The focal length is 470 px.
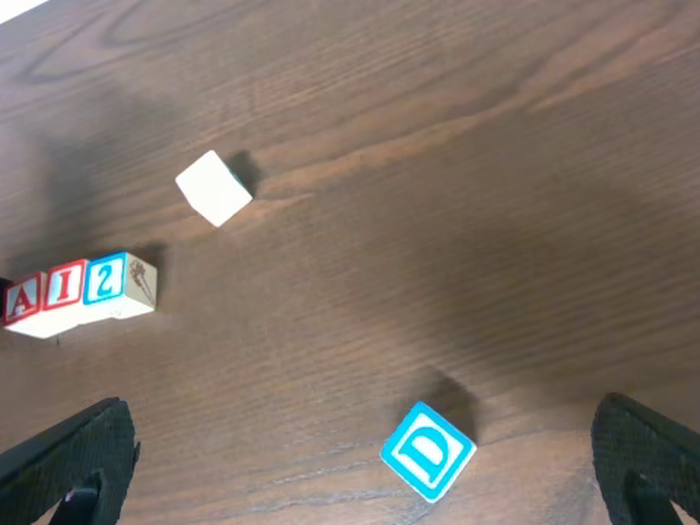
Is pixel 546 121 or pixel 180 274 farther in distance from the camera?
pixel 180 274

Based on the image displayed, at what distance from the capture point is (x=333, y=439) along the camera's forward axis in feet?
0.792

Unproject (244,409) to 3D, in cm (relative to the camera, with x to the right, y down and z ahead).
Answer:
(-5.8, 8.1, 26.1)

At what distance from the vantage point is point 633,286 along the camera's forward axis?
227 millimetres

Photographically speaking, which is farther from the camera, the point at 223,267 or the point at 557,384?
the point at 223,267

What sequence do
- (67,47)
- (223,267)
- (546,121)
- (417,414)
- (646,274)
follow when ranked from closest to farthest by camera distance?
(417,414) → (646,274) → (546,121) → (223,267) → (67,47)

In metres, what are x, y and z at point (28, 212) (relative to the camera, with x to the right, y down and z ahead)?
(-0.252, -0.040, 0.372)

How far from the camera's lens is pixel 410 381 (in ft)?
0.791

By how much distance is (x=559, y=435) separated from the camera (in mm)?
214

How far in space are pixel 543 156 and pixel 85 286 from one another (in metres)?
0.280

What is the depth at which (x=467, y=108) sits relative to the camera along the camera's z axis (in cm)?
29.2

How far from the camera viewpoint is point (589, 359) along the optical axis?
0.727 feet

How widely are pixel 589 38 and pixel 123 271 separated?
316 millimetres

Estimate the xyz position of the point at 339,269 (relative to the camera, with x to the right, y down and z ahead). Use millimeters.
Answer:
(-6, 4, 276)

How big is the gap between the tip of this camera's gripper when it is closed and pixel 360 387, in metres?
0.155

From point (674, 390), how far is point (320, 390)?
16.7cm

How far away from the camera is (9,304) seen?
29.9 cm

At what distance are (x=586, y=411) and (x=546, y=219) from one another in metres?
0.099

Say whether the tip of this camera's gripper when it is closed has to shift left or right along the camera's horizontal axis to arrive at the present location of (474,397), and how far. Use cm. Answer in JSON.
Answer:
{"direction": "right", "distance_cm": 6.0}

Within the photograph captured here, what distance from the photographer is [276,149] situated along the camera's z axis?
323mm

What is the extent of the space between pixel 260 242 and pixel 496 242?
0.142 metres

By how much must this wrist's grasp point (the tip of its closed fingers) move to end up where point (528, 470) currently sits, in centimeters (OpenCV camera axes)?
(8.0, 6.0, 11.7)

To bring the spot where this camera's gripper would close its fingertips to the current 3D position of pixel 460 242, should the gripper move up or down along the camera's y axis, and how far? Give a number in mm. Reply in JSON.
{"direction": "up", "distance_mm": 45}

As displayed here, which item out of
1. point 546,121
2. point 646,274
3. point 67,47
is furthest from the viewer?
point 67,47

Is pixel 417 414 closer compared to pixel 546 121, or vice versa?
pixel 417 414

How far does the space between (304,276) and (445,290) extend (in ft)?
0.273

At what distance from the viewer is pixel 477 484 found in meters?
0.216
